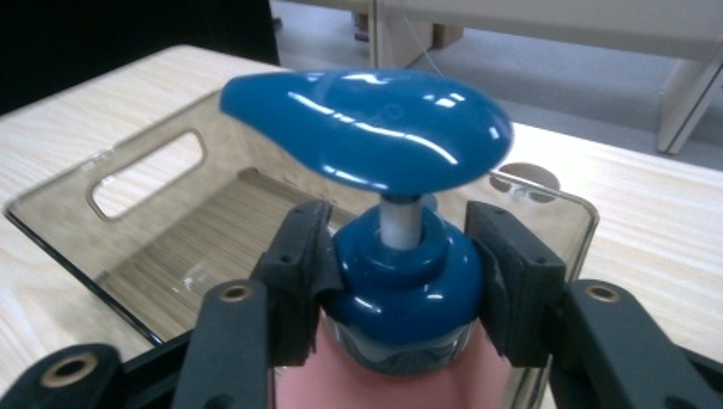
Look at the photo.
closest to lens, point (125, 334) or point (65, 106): point (125, 334)
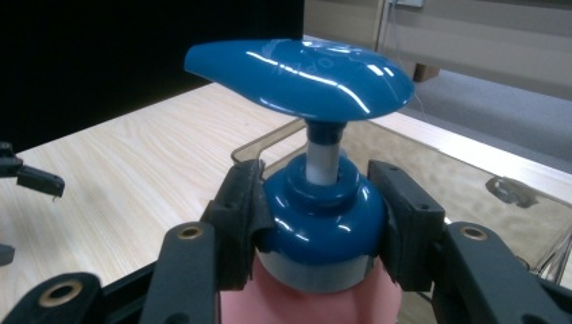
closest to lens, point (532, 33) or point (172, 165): point (172, 165)
